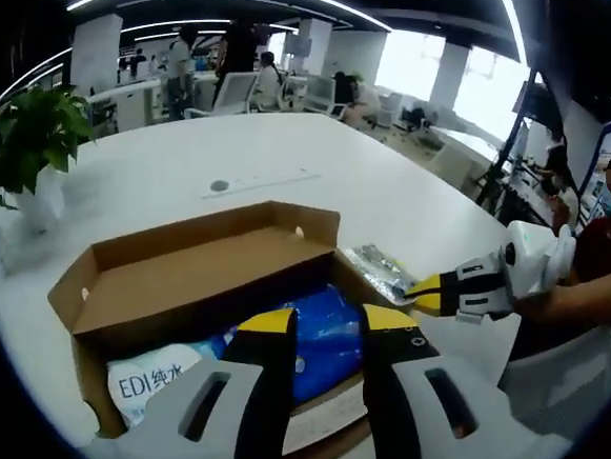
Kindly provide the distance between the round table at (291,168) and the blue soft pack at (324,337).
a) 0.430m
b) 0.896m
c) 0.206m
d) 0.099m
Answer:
a)
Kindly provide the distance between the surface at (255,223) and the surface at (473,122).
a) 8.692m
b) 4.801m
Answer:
b)
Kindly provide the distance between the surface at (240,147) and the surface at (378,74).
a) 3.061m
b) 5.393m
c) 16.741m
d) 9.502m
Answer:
b)
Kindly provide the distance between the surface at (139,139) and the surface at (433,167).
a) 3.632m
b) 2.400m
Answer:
b)
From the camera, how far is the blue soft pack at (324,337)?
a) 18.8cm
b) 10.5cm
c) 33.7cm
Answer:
a)
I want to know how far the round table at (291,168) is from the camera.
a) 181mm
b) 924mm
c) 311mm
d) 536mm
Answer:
d)
